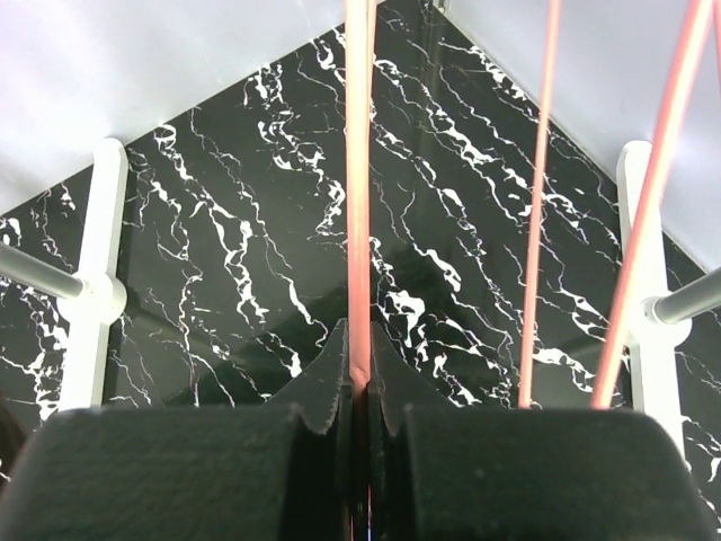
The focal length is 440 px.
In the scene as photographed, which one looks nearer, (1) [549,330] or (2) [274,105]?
(1) [549,330]

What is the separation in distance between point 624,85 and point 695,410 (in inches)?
12.24

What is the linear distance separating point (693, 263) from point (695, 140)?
118mm

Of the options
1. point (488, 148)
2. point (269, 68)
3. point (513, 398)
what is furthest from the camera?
point (269, 68)

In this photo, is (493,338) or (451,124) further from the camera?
(451,124)

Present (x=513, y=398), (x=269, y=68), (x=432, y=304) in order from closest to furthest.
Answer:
(x=513, y=398) < (x=432, y=304) < (x=269, y=68)

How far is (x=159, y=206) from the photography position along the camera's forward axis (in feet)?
1.622

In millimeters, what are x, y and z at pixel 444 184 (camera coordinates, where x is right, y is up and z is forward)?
(86, 99, 479)

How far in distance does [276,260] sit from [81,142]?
0.868 ft

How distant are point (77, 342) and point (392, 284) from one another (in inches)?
12.35

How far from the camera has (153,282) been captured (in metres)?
0.465

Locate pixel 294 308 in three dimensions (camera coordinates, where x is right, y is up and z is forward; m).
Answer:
(-0.071, -0.033, 0.445)

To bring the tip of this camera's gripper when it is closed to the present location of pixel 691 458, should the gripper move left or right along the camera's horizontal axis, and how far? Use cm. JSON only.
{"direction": "right", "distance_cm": 2.6}

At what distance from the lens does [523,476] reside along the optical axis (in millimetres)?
35

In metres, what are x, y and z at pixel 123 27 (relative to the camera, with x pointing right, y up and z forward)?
(-0.232, 0.238, 0.419)

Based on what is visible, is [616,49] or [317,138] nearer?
[616,49]

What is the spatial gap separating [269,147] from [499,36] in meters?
0.305

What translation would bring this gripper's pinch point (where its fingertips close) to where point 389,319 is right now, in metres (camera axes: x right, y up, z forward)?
(0.026, -0.024, 0.285)

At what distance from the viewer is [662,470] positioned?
0.032m

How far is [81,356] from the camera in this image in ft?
1.381

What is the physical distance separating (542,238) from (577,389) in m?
0.151

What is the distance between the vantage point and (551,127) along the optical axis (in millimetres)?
492

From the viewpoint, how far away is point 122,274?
47.0 cm

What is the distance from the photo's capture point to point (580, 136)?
0.486 metres

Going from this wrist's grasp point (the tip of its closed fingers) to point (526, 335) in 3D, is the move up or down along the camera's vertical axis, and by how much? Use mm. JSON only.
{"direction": "down", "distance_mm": 37}

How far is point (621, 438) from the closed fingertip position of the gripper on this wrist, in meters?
0.118

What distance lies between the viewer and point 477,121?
502 mm
